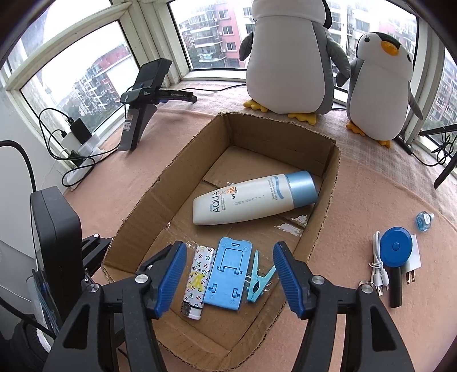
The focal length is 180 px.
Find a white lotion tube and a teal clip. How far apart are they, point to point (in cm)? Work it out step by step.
White lotion tube: at (264, 197), depth ≈ 18.2 cm
Teal clip: at (257, 284), depth ≈ 15.8 cm
Offset in the image plane ≈ 8.7 cm
Depth offset = 18.2 − 15.8 = 2.4 cm
Total distance = √(offset in the image plane² + depth offset²) = √(8.7² + 2.4²) = 9.0 cm
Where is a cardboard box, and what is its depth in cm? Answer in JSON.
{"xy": [238, 147], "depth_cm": 26.6}
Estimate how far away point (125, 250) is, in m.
0.17
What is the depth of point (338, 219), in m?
0.19
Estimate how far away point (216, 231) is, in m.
0.21
